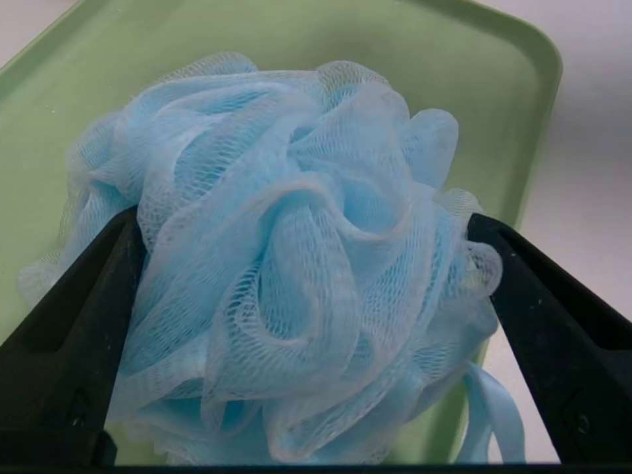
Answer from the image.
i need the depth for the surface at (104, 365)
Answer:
81 millimetres
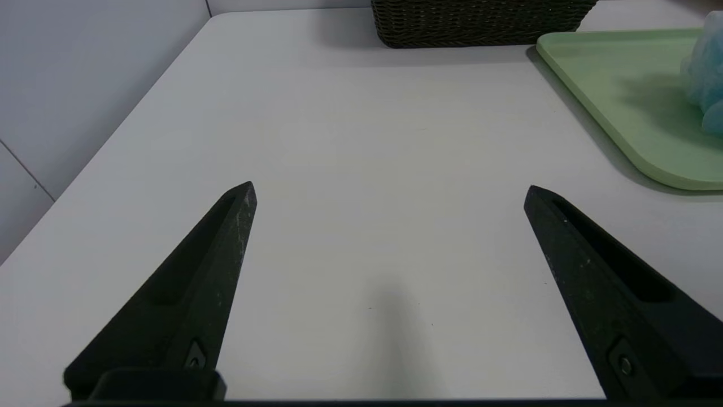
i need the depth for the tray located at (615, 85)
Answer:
353 millimetres
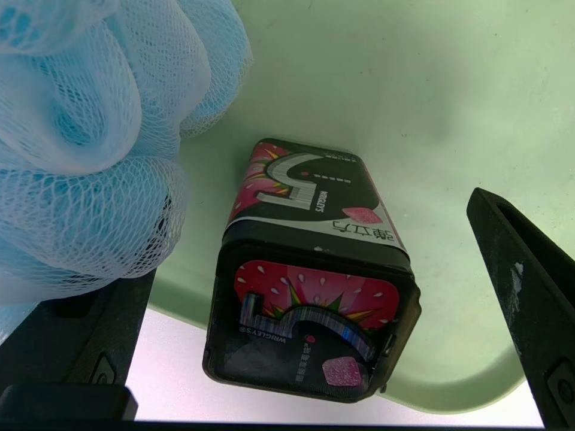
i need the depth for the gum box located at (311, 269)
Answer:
78 millimetres
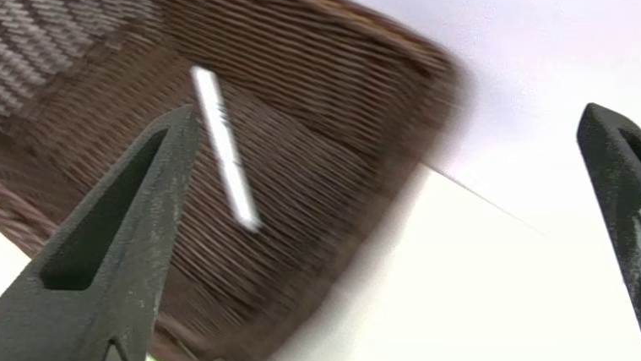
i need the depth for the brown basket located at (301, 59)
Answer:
342 millimetres
